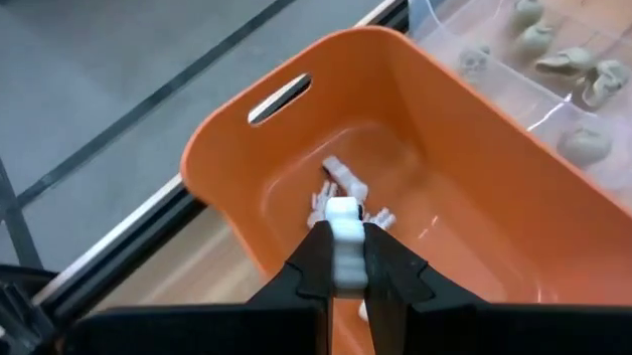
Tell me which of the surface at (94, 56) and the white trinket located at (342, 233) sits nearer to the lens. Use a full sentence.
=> Of the white trinket located at (342, 233) and the surface at (94, 56), the one nearer the lens is the white trinket located at (342, 233).
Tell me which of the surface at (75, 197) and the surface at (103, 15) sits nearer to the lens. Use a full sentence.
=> Of the surface at (103, 15) and the surface at (75, 197), the one nearer the lens is the surface at (75, 197).
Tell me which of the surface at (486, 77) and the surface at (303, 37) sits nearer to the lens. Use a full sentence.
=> Of the surface at (303, 37) and the surface at (486, 77), the one nearer the lens is the surface at (486, 77).
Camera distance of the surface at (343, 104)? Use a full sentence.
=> The surface at (343, 104) lies at roughly 23.2 cm from the camera.
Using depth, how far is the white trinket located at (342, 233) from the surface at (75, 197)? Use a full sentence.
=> The direct distance between the white trinket located at (342, 233) and the surface at (75, 197) works out to 158.6 cm.
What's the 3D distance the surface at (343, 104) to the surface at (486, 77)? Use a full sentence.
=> As the crow flies, the surface at (343, 104) to the surface at (486, 77) is 11.8 cm.
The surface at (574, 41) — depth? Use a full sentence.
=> The camera sees the surface at (574, 41) at a depth of 25.3 cm.
